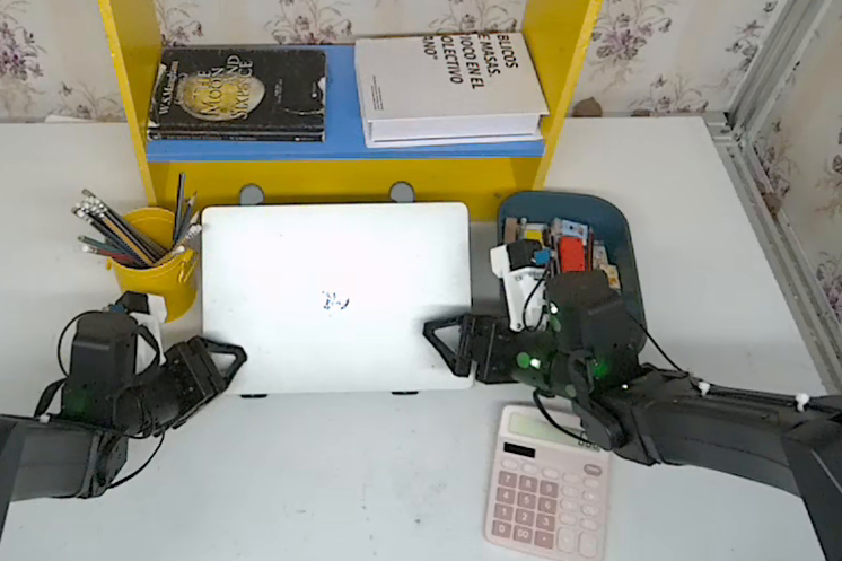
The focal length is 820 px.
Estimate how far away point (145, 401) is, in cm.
80.1
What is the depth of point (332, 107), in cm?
105.1
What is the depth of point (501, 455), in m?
0.88
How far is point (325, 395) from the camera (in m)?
0.94
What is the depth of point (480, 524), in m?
0.85
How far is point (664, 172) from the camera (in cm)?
118.0
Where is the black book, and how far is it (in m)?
(279, 95), 1.036 m
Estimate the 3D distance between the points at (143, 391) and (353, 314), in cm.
25.2
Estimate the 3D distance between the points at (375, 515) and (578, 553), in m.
0.21
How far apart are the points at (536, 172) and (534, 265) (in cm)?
24.0
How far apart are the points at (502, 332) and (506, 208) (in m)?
0.27
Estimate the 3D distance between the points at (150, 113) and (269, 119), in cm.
14.6
